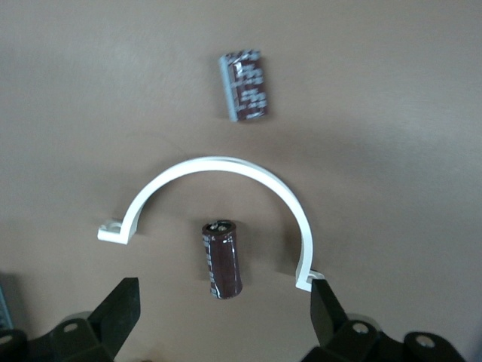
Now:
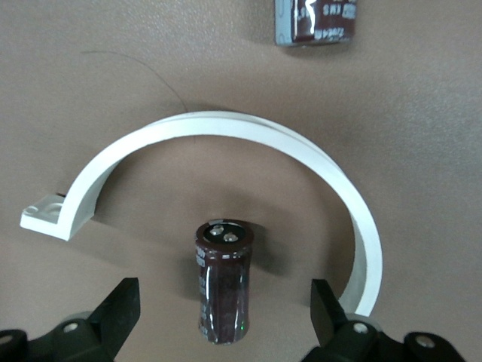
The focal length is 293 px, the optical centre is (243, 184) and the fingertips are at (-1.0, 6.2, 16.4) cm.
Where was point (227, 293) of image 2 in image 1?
[224, 262]
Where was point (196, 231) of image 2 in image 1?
[201, 228]
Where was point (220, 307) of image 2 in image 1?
[222, 272]
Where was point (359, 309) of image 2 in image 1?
[303, 264]
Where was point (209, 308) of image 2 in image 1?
[215, 274]
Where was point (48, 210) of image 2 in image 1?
[111, 227]
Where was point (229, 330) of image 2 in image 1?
[229, 287]
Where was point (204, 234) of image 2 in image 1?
[206, 228]
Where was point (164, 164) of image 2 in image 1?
[178, 192]
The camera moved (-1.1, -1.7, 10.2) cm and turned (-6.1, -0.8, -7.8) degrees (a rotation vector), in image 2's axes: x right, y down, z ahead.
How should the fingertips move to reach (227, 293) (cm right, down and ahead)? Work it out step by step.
Match in image 1: (224, 262)
Lens distortion: small
Without the rotation = (224, 262) rotated by (6.1, 0.8, 7.8) degrees = (220, 227)
Disparity in y = 227 - 293 = -66 px
Pixels from centre = 227 - 184 = 43 px
Depth = (focal length * move down - pixels from centre * move ahead) / disparity = (293 * (-1.7) - 43 * 10.2) / (-66) = (-498.1 - 438.6) / (-66) = -936.7 / (-66) = 14.2 cm
Right of the camera = (x - centre x) * depth / focal length = (227 - 243) * 14.2 / 293 = -0.8 cm
Down from the camera = (y - centre y) * depth / focal length = (293 - 184) * 14.2 / 293 = 5.3 cm
Offset = (right, down, depth) - fingertips = (-0.8, 5.3, 14.2) - (-1.0, 6.2, 16.4) = (0.2, -0.9, -2.2) cm
If I closed now, would that point be between the fingertips? maybe
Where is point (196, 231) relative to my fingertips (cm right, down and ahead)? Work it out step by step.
Match in image 1: (201, 228)
Lens distortion: small
Without the rotation = (201, 228) rotated by (6.1, 0.8, 7.8) degrees = (202, 191)
Disparity in y = 191 - 231 = -40 px
Pixels from centre = 191 - 184 = 7 px
Depth = (focal length * move down - pixels from centre * move ahead) / disparity = (293 * (-1.7) - 7 * 10.2) / (-40) = (-498.1 - 71.4) / (-40) = -569.5 / (-40) = 14.2 cm
Right of the camera = (x - centre x) * depth / focal length = (196 - 243) * 14.2 / 293 = -2.3 cm
Down from the camera = (y - centre y) * depth / focal length = (231 - 184) * 14.2 / 293 = 2.3 cm
Offset = (right, down, depth) - fingertips = (-2.3, 2.3, 14.2) - (-1.0, 6.2, 16.4) = (-1.3, -3.9, -2.2) cm
If I closed now, would that point be between the fingertips? no
